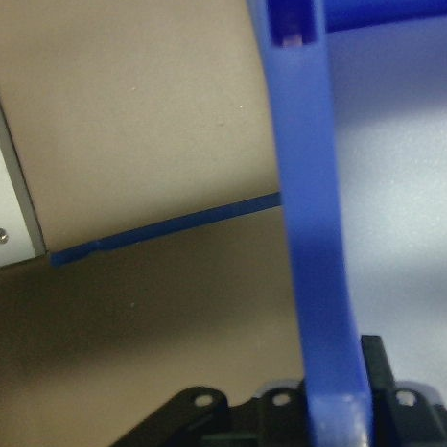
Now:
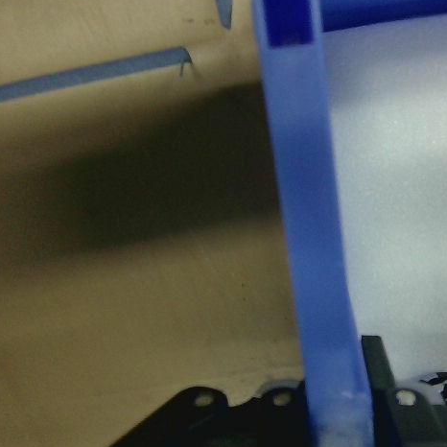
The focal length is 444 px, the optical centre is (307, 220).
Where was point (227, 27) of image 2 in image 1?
out of view
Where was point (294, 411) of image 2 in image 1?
on the gripper
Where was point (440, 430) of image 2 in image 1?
on the gripper
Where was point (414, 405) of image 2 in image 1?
on the gripper
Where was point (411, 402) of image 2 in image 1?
on the gripper
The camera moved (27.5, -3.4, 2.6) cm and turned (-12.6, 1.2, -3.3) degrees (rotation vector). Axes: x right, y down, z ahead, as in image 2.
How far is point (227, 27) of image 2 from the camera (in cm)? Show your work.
In image 1: out of view, so can't triangulate
Estimated depth ≈ 26.0 cm
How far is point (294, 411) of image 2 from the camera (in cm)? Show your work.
In image 1: it moves with the camera, so can't triangulate
Estimated depth ≈ 11.3 cm
